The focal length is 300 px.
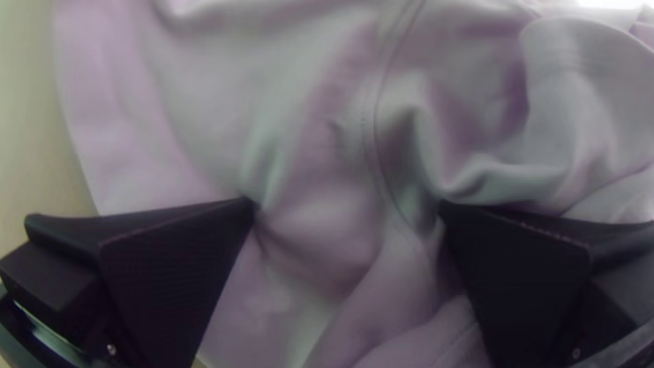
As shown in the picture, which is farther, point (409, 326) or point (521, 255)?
point (409, 326)

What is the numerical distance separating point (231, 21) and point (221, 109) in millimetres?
39

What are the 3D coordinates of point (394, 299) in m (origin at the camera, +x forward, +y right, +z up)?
(0.105, 0.024, -0.043)

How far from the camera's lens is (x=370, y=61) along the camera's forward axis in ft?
0.335

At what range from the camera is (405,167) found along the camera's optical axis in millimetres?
106

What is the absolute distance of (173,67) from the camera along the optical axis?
11.3cm

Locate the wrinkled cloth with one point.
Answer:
(277,96)

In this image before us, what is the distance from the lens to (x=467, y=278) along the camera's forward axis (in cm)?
9.1

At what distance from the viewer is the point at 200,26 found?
11.2 centimetres

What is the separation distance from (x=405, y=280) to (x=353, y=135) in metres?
0.056

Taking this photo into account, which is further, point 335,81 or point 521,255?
point 335,81

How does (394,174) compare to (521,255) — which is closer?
(521,255)

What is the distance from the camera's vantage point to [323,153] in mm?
105

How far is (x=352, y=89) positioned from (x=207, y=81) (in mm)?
59

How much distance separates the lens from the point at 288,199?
106 millimetres

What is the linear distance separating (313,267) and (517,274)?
2.74 inches

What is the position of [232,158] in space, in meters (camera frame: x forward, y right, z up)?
(0.110, -0.036, 0.009)

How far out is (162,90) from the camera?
11.3 cm
